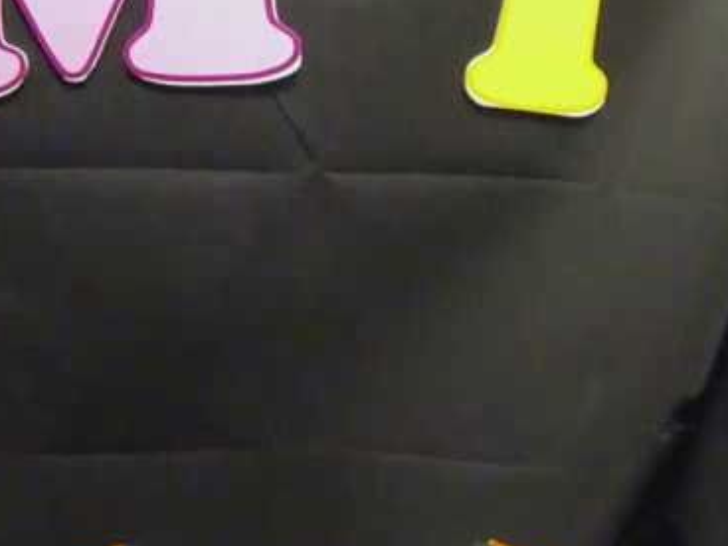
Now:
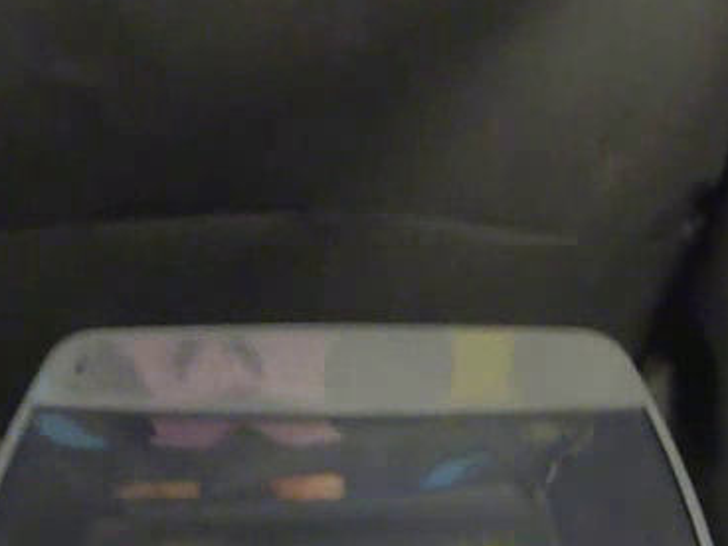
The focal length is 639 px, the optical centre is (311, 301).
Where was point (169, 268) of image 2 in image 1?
[115, 501]
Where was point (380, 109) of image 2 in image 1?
[344, 348]
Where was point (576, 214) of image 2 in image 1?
[552, 437]
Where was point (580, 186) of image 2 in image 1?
[558, 410]
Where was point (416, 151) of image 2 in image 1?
[382, 390]
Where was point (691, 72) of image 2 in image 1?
[683, 277]
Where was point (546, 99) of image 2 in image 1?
[527, 326]
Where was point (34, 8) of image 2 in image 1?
out of view
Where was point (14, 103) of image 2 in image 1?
out of view
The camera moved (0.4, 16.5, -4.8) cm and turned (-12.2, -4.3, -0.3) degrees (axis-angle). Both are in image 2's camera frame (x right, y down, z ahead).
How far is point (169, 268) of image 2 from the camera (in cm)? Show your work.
Same point in image 1: (115, 501)
Lens distortion: too large to triangulate
Estimated depth ≈ 80.1 cm
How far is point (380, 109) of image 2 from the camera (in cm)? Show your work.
Same point in image 1: (344, 348)
Lens distortion: too large to triangulate
Estimated depth ≈ 68.3 cm
